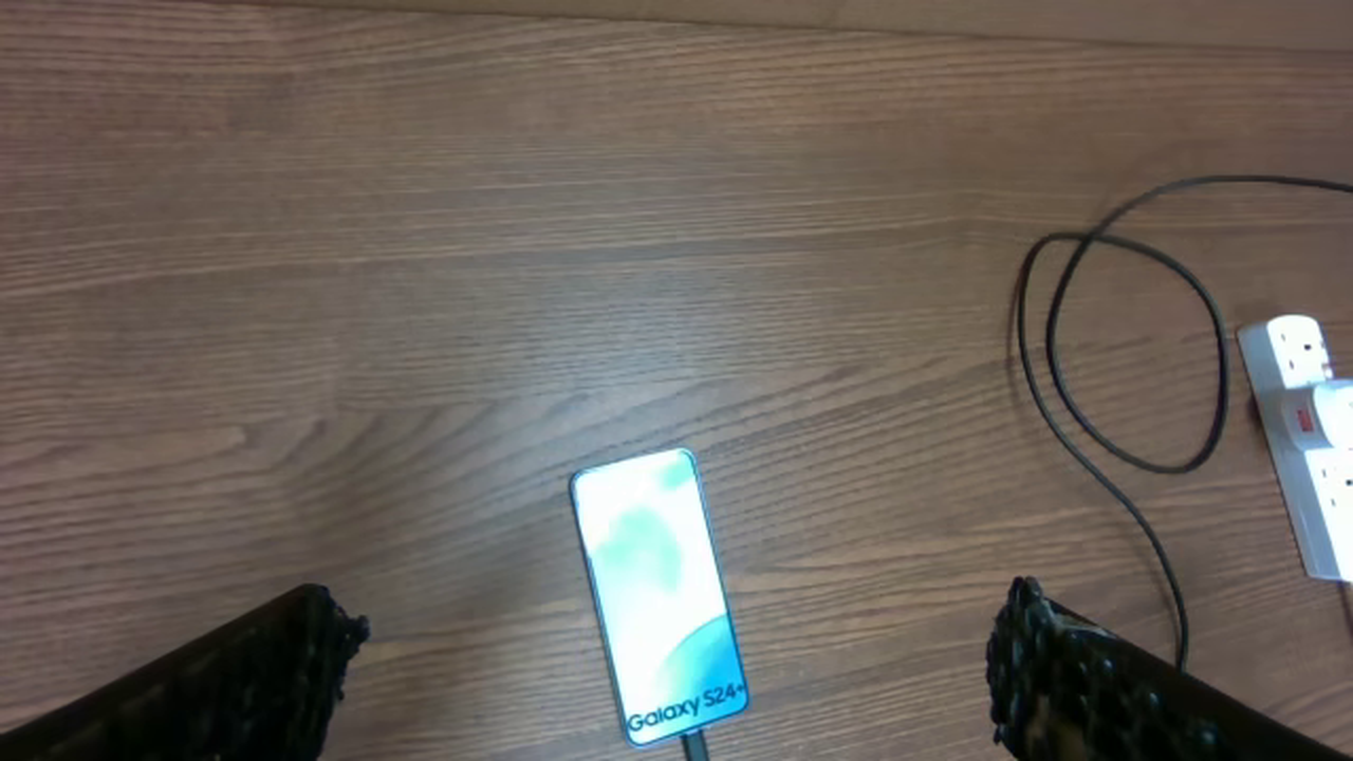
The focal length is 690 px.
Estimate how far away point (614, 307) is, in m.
0.432
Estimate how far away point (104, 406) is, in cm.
35.4
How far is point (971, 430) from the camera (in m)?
0.482
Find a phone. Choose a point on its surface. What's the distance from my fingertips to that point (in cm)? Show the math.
Where the fingertips would meet: pixel (670, 625), depth ~ 9.5 cm
Phone: pixel (673, 656), depth ~ 39.6 cm
Forward = object depth - fingertip depth = 39.6 - 9.5 = 30.1 cm
Right of the fingertips ~ -0.1 cm
Down from the fingertips ~ 12.4 cm
Straight-line distance = sqrt(forward**2 + right**2 + down**2) = sqrt(30.1**2 + (-0.1)**2 + 12.4**2) = 32.6 cm
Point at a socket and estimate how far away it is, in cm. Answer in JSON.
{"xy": [1284, 351], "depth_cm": 53.6}
